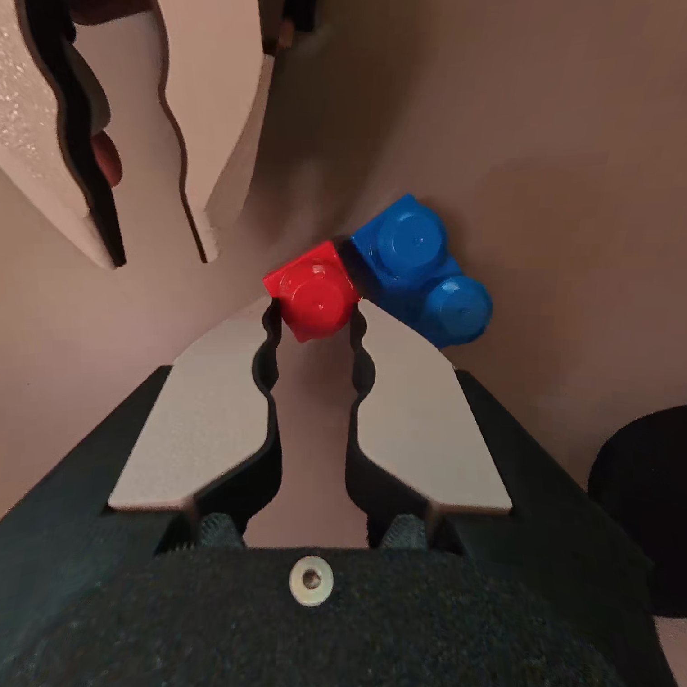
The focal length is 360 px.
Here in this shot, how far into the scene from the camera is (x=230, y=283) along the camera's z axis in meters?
0.182

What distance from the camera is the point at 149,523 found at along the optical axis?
5.8cm

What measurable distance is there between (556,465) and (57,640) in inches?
3.24

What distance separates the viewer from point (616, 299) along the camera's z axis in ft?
0.685

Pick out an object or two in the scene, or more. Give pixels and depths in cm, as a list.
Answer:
- red one-stud block (314, 299): 12.4 cm
- blue two-stud block (414, 272): 13.7 cm

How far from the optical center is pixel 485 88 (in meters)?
0.179

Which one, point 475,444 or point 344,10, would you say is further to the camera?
point 344,10

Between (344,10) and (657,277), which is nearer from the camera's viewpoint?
(344,10)

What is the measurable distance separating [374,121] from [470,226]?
71 mm

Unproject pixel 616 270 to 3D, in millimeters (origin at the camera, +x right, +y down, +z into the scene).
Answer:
(145, -40, 206)

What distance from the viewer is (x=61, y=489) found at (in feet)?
0.199

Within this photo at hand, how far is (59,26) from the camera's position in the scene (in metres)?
0.079

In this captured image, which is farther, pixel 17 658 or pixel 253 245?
pixel 253 245

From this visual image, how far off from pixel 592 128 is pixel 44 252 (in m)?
0.281

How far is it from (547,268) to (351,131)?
0.409ft

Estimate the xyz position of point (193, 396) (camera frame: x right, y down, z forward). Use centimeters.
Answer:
(-3.5, 1.2, 8.2)

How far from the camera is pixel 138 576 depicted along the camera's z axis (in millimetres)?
48

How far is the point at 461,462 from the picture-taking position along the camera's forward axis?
73 millimetres
